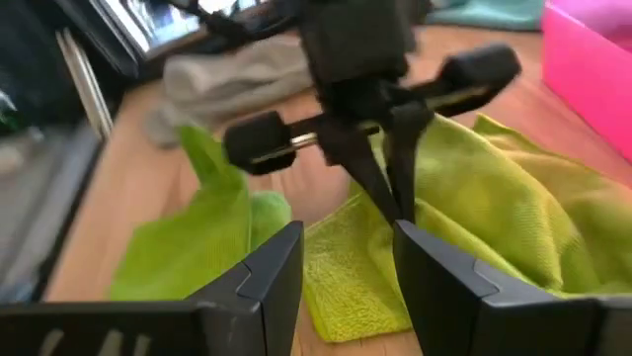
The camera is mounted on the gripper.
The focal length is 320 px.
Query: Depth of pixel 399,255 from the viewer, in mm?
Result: 99 millimetres
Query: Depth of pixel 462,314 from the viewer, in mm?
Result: 64 millimetres
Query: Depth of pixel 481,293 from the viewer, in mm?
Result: 60 millimetres
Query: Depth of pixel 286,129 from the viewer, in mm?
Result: 200 millimetres
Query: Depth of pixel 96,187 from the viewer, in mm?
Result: 371 millimetres
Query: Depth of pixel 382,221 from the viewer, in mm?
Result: 233 millimetres
